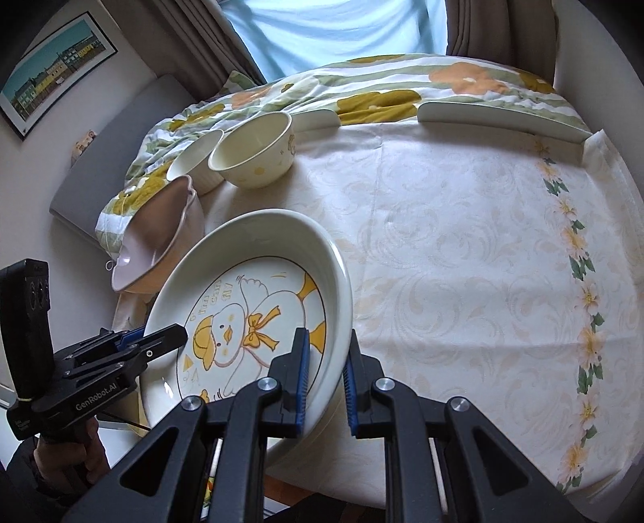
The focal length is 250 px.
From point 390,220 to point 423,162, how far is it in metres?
0.09

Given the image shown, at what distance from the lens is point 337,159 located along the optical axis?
266mm

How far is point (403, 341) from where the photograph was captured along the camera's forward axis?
0.17m

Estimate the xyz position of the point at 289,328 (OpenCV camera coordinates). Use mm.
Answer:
(-20, 32, 142)

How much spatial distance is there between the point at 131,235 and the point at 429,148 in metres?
0.41

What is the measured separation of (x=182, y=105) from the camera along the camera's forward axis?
104.2 cm

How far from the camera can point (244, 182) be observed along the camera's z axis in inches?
10.41

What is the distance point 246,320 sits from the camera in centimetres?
15.6

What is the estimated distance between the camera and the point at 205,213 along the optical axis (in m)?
0.30

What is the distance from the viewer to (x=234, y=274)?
183mm

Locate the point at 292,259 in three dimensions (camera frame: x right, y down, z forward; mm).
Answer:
(-20, -9, 161)

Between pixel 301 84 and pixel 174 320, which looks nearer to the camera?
pixel 174 320

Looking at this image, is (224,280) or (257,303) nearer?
(257,303)

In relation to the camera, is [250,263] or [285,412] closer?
[285,412]

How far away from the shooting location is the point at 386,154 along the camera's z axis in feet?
0.81

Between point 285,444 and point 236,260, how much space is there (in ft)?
0.47

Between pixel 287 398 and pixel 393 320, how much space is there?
0.401 ft
